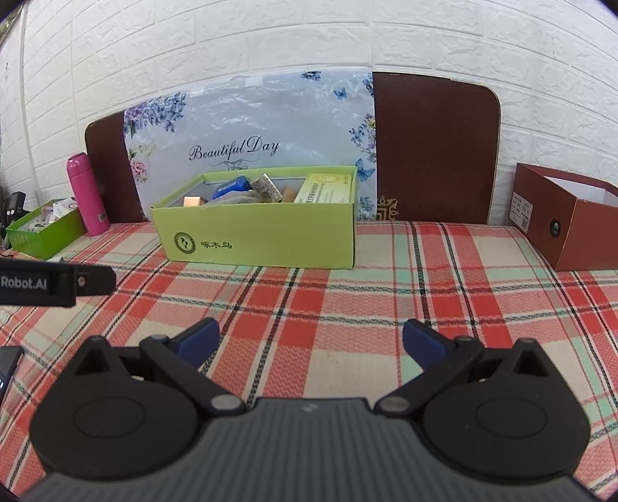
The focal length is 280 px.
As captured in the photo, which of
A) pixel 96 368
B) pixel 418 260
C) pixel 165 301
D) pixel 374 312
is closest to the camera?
pixel 96 368

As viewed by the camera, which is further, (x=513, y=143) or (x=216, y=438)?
(x=513, y=143)

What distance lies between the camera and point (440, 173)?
0.416 metres

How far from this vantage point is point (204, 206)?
336mm

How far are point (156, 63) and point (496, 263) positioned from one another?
0.666 metres

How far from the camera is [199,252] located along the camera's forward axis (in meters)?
0.375

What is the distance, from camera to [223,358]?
24.3 cm

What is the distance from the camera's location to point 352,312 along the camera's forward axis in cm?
28.9

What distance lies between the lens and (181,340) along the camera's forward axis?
9.2 centimetres

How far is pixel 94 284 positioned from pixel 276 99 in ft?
1.235

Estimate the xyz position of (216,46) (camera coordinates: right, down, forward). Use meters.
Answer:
(-0.160, -0.351, 0.385)

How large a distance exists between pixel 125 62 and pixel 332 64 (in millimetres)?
429

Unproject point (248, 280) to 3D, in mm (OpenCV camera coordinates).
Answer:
(-75, 37, 345)

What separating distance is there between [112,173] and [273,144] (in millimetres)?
394

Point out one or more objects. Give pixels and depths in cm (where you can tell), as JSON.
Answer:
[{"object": "pink bottle", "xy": [86, 194], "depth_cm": 49.0}, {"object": "brown open box", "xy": [567, 219]}, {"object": "yellow-green packet", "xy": [326, 187], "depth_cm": 37.1}, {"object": "light green cardboard box", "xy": [263, 240], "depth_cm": 34.4}]

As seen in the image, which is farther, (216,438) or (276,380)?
(276,380)

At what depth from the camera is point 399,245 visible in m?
0.387

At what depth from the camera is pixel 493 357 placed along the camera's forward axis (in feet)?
0.238
